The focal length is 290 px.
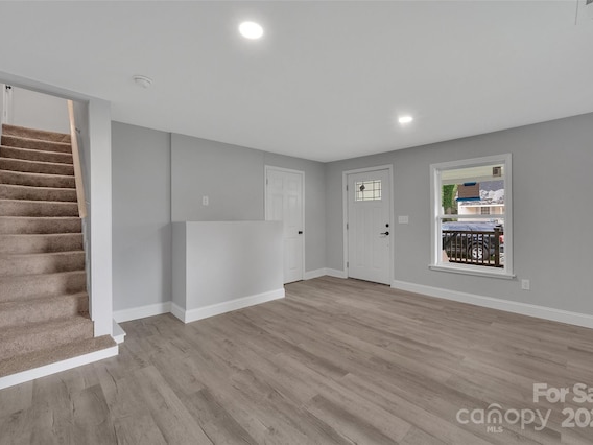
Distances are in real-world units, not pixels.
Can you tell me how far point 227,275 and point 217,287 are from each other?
0.20 m

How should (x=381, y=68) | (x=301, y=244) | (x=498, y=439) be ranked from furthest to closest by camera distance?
(x=301, y=244) → (x=381, y=68) → (x=498, y=439)

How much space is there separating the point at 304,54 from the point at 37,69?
6.70 ft

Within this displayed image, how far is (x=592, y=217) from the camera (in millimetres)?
3010

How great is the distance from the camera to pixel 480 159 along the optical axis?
3806 mm

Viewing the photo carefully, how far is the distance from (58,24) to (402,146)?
13.7 ft

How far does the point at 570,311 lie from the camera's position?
10.3 feet

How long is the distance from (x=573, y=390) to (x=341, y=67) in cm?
288

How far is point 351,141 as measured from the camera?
4.27 meters

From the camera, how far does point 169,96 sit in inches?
108

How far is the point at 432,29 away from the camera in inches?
67.0

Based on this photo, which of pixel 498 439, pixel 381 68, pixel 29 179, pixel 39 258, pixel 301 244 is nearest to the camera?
pixel 498 439

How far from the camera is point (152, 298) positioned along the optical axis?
12.1 feet

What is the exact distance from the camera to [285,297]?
4.40 m

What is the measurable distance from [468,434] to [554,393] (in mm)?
897

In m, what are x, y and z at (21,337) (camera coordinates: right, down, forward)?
(-2.27, 0.96, 2.46)

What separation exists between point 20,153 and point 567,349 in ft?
22.4

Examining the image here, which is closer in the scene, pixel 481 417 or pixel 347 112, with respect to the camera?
pixel 481 417

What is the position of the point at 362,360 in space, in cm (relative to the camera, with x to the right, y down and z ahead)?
(58, 119, 244)

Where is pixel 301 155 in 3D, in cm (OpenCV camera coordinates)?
(10, -122, 520)

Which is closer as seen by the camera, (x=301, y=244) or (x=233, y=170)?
(x=233, y=170)

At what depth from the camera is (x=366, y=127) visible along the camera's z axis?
11.9 feet
